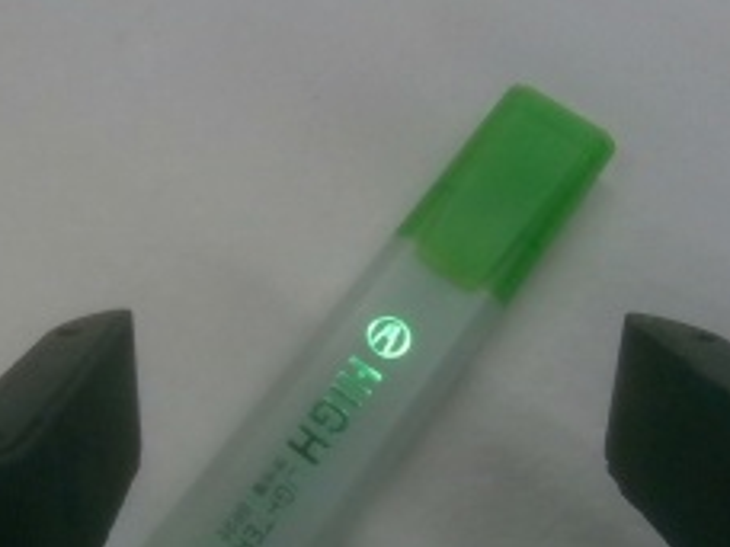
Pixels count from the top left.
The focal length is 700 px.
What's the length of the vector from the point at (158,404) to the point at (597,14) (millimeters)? Close to 124 mm.
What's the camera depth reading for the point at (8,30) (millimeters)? Its depth is about 155 mm.
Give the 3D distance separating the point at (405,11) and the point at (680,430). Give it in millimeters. Close to 111 mm.
